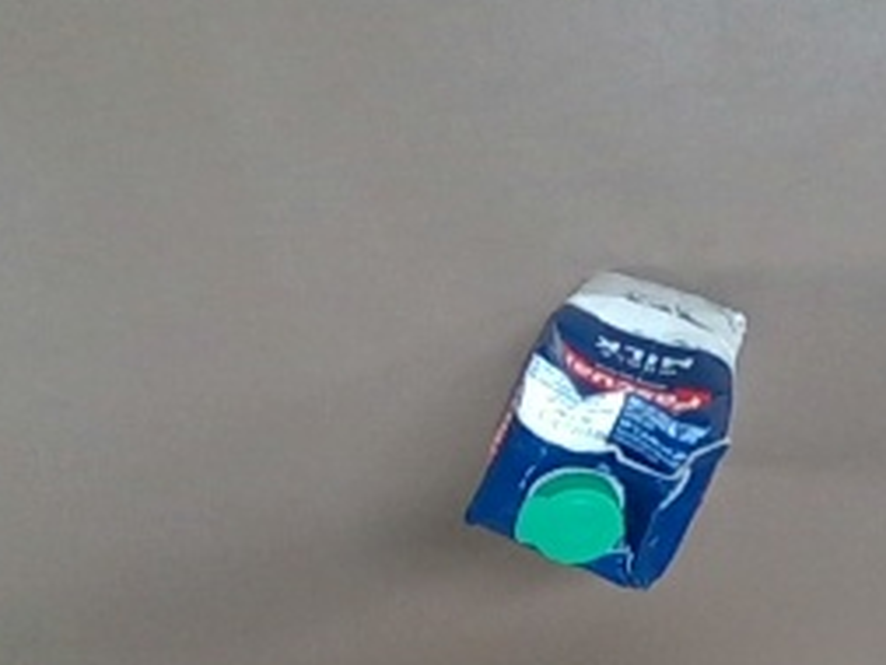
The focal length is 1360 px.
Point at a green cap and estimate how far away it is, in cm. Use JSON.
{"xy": [569, 519], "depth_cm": 44.8}
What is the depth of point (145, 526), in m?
0.655
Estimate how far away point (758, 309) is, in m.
0.622
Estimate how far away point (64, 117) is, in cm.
60.9
